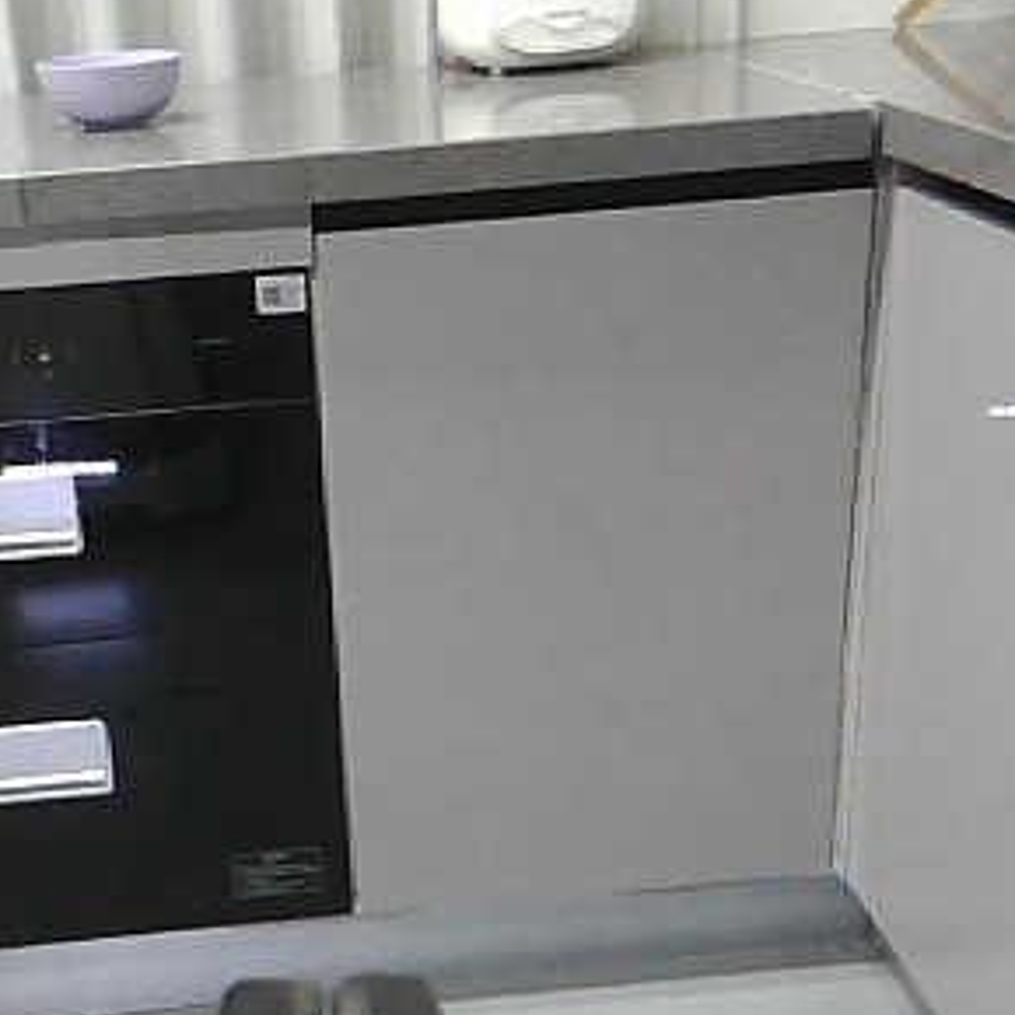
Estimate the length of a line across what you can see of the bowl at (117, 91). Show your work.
True size ≈ 11.7 cm
Opposite edges: (43, 91), (176, 91)
Size in the image = 176 - 43 = 133 px
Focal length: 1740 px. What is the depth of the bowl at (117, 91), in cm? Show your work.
Depth = focal length * true size / size in the image = 1740 * 11.7 / 133 = 153.1 cm
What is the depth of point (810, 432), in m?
1.49
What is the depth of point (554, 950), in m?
1.71
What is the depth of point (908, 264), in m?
1.37
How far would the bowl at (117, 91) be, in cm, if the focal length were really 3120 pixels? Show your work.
Depth = focal length * true size / size in the image = 3120 * 11.7 / 133 = 274.5 cm
